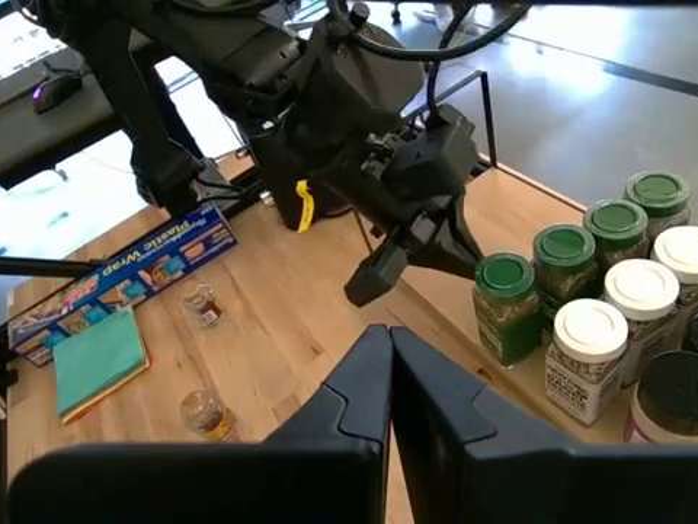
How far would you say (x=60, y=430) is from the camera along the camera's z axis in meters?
0.595

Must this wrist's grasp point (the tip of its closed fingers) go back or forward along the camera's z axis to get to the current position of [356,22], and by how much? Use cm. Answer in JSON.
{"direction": "forward", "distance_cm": 19.5}

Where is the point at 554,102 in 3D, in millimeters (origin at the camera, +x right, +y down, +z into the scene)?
(904, -700, 2067)

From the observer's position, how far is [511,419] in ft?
0.208

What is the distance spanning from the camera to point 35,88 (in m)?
1.143

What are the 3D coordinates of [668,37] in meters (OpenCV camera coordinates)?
(1.441, -1.016, 2.121)

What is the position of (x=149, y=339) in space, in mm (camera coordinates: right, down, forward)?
(-282, 110, 658)

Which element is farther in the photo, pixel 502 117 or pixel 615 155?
pixel 502 117

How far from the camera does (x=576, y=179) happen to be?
1721 millimetres

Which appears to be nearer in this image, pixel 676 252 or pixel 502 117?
pixel 676 252

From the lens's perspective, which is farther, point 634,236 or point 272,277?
point 272,277

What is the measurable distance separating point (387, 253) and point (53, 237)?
2.829m

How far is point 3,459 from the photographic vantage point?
1.945ft

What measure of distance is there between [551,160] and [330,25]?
174.5 cm

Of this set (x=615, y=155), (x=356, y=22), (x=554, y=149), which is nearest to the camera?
(x=356, y=22)

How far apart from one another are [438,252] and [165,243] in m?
0.462

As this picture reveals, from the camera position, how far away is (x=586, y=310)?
0.324m

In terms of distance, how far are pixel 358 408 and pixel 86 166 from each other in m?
3.574

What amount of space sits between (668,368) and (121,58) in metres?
0.583

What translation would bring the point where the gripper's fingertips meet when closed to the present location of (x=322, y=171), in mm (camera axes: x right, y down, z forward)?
(-31, -90, 258)

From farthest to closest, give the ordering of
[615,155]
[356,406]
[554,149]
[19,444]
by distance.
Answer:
[554,149] → [615,155] → [19,444] → [356,406]

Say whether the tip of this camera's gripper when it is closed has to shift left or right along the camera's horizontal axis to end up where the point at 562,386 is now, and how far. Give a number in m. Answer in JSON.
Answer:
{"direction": "right", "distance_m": 0.154}

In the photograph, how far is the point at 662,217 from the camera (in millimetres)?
372

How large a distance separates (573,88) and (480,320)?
207.5 cm

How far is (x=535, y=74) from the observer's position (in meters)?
2.261

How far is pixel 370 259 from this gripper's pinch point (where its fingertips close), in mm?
246

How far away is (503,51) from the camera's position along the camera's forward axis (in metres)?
2.500
